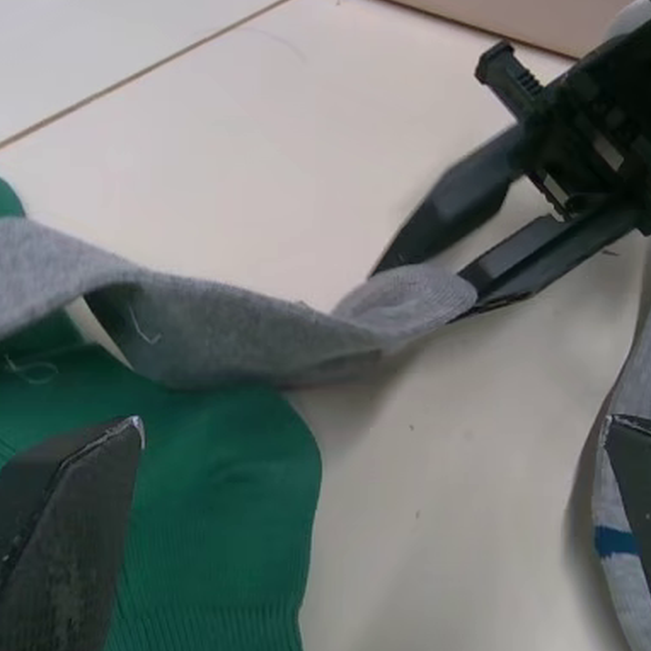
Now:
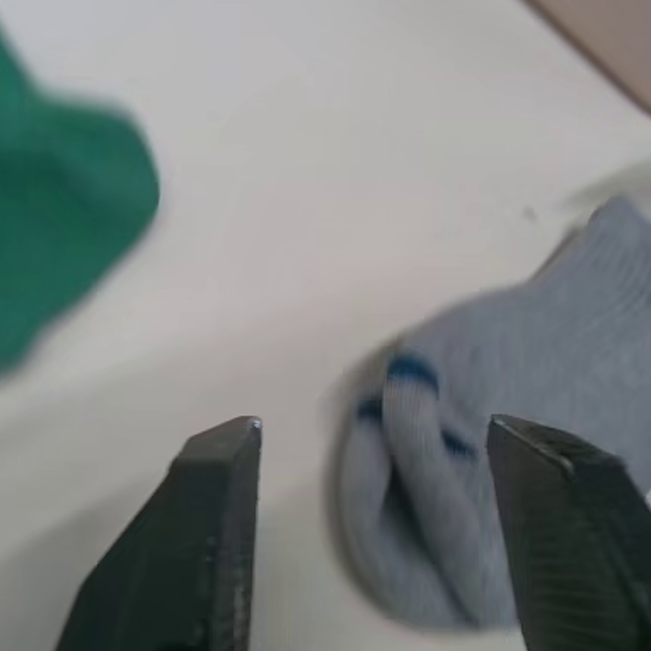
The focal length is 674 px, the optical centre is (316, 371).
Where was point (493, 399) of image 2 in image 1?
out of view
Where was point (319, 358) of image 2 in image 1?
[507, 497]
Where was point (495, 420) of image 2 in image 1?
on the gripper
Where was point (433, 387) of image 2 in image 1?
hidden
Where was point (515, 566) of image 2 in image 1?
on the gripper
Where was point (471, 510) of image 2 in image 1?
out of view
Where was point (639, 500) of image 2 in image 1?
on the gripper
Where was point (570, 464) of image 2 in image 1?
on the gripper
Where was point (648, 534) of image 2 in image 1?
on the gripper
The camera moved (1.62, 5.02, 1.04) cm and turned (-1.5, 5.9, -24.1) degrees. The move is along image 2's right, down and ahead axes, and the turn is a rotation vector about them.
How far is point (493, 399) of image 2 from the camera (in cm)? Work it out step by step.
Match in image 1: out of view, so can't triangulate
Estimated depth ≈ 19.0 cm
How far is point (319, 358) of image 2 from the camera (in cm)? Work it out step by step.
Match in image 1: (507, 497)
Lens distortion: small
Corrected for the turn = (507, 497) rotated by (1.5, -5.9, 24.1) degrees = (373, 528)
Parallax in y = 528 − 358 = 170 px
Pixels from centre = 528 − 371 = 157 px
Depth = (focal length × move down − pixels from centre × move ahead) ÷ parallax = (674 × 5.02 − 157 × 1.04) ÷ 170 = (3383.48 − 163.28) ÷ 170 = 3220.2 ÷ 170 = 18.9 cm
